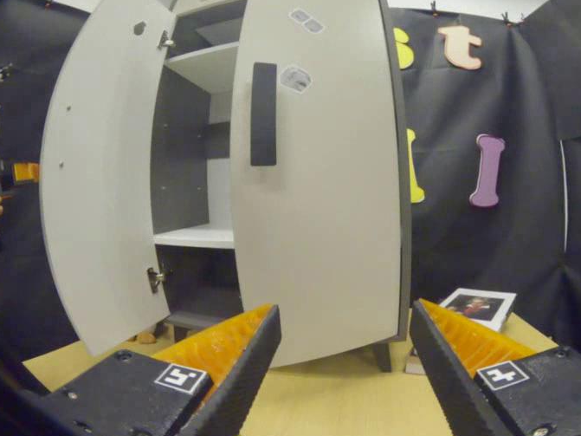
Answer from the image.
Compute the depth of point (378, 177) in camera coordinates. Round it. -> 39 centimeters
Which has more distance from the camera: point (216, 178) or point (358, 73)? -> point (216, 178)
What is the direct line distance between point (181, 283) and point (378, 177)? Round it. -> 54 centimeters
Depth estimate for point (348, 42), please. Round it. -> 36 centimeters
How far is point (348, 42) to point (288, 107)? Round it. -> 17 centimeters
